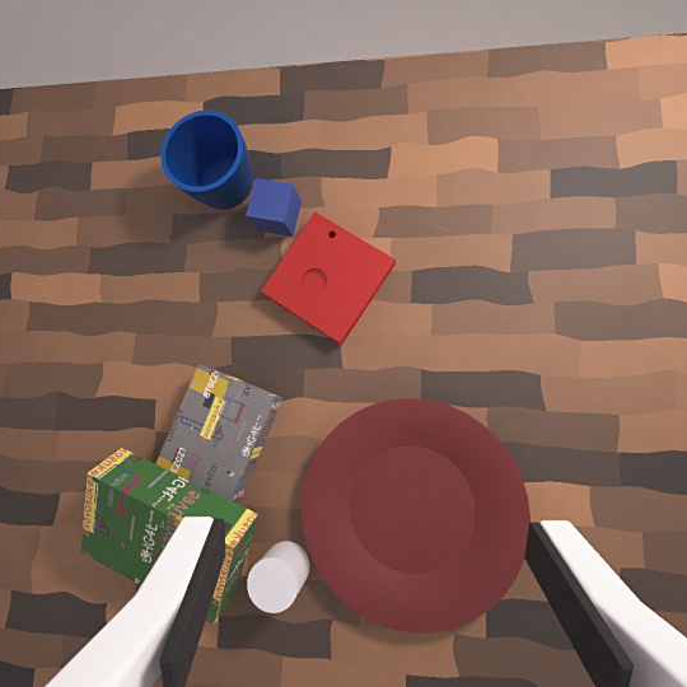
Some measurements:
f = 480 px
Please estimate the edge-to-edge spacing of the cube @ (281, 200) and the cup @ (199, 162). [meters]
0.009

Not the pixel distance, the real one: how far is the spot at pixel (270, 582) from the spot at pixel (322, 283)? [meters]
0.225

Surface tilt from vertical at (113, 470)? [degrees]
28

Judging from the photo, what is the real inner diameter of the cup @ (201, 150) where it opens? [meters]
0.060

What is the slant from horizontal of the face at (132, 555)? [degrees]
28

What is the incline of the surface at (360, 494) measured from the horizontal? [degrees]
0

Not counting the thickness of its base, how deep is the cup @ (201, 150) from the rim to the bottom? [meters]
0.051

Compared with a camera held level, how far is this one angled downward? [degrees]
79

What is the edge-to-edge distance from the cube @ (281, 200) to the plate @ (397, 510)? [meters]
0.158

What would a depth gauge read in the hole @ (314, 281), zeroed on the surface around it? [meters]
0.003

